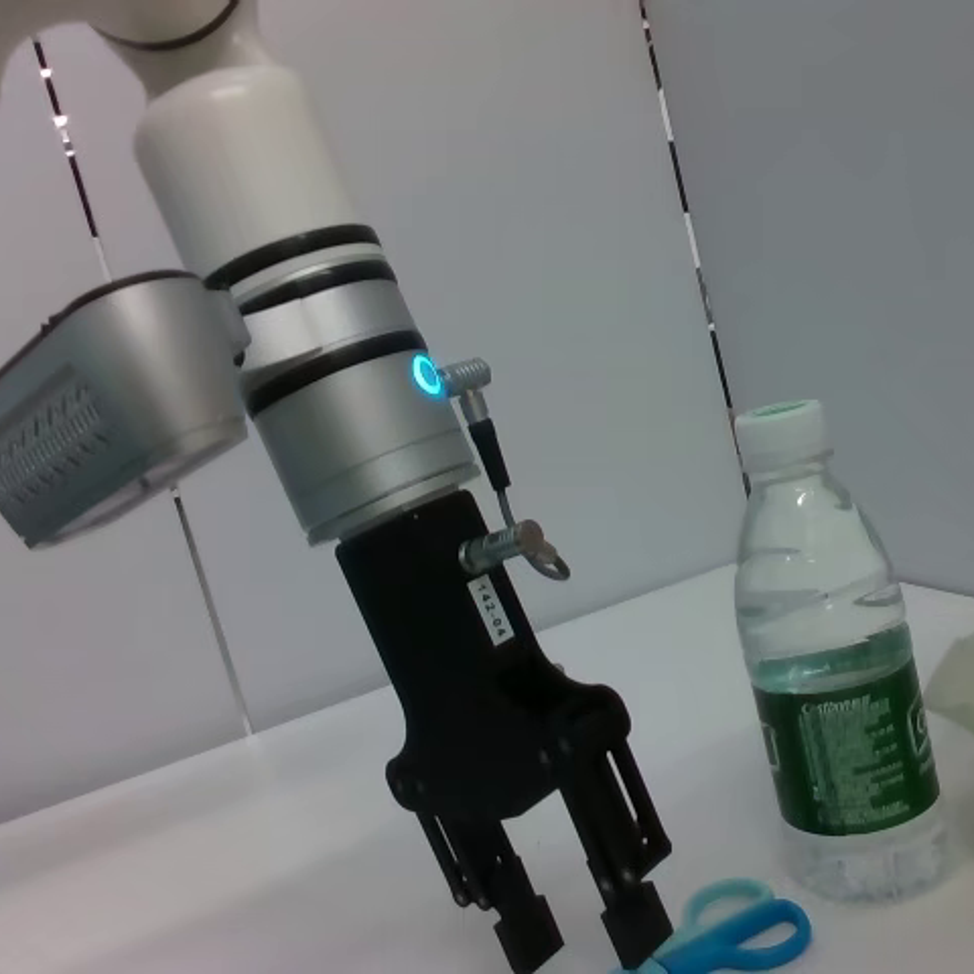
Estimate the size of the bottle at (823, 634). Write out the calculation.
Actual size ≈ 17.8 cm
Opposite edges: (778, 404), (877, 900)
Size in pixels = √((877 - 778)² + (900 - 404)²) = 506 px
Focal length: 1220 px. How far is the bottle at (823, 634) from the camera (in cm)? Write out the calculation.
Depth = focal length × actual size / size in pixels = 1220 × 17.8 / 506 = 42.9 cm
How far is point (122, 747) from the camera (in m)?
0.80
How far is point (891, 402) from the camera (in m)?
0.76
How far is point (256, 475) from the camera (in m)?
0.82
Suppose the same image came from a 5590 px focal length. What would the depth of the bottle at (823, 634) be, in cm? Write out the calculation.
Depth = focal length × actual size / size in pixels = 5590 × 17.8 / 506 = 196.6 cm
